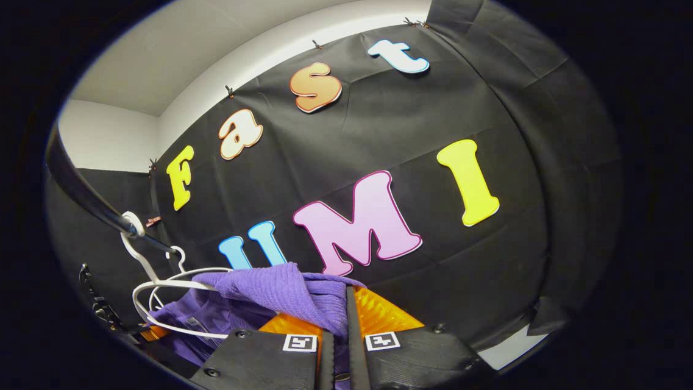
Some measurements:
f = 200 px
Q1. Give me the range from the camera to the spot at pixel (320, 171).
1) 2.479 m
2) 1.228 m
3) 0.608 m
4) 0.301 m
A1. 3

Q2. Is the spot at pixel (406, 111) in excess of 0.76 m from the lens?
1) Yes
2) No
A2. 2

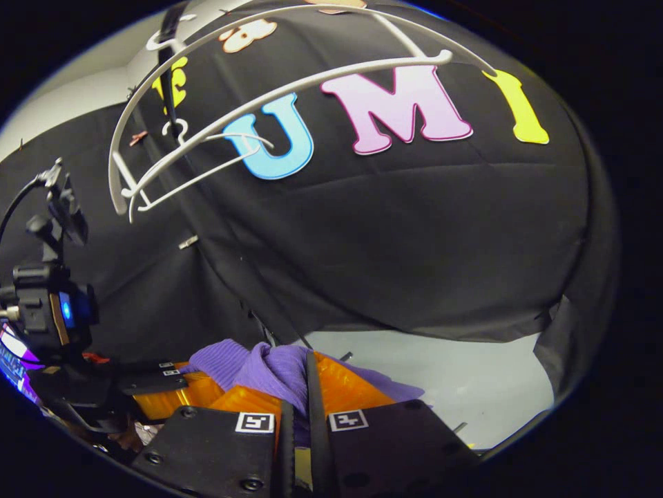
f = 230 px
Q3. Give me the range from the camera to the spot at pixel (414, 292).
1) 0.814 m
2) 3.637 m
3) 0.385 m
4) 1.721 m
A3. 1

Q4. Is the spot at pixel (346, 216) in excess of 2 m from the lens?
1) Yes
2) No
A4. 2

